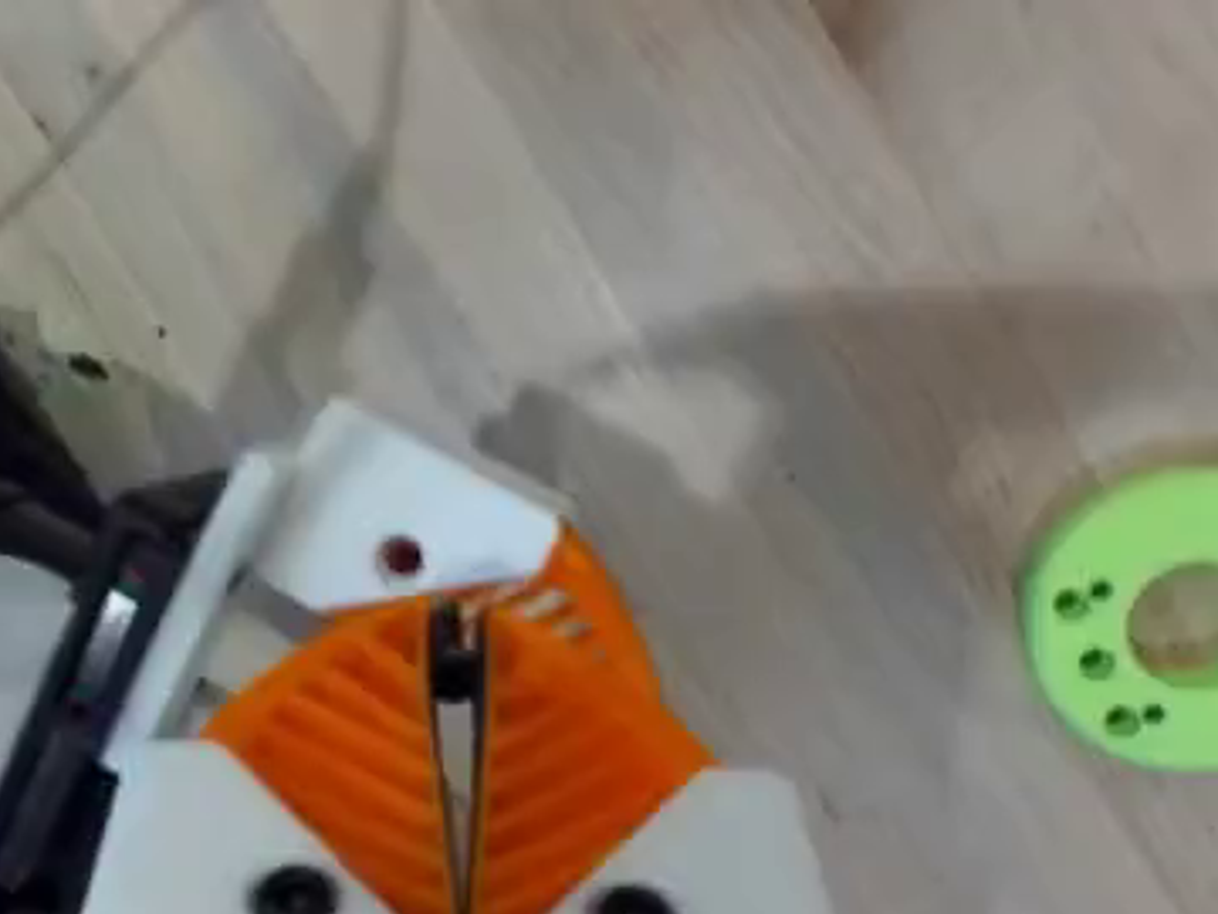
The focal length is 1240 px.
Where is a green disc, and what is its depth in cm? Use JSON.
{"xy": [1185, 715], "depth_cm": 36.1}
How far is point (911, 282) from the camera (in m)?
0.38
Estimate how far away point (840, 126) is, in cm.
37.1
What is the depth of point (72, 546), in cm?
27.1
